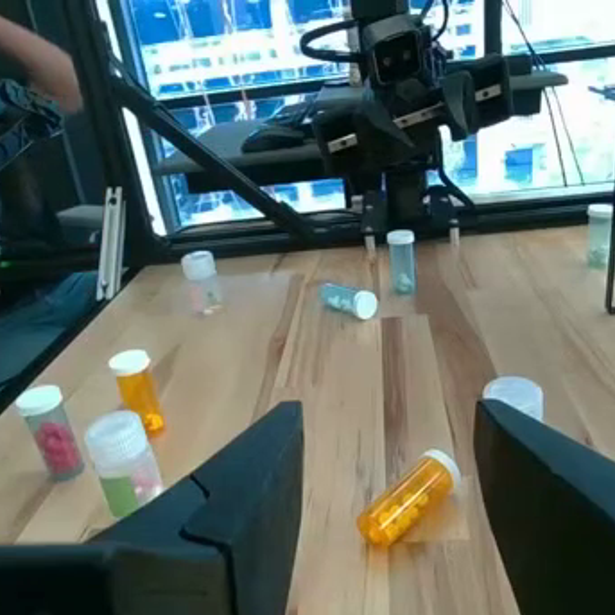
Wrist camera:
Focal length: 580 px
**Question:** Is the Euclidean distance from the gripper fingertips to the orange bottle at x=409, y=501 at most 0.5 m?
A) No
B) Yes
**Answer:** B

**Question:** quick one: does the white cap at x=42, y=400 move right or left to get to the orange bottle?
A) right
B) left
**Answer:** A

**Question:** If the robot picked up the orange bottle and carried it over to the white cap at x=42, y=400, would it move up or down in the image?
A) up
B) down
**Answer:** A

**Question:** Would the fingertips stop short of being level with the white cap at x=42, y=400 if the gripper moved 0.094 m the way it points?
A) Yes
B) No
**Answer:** A

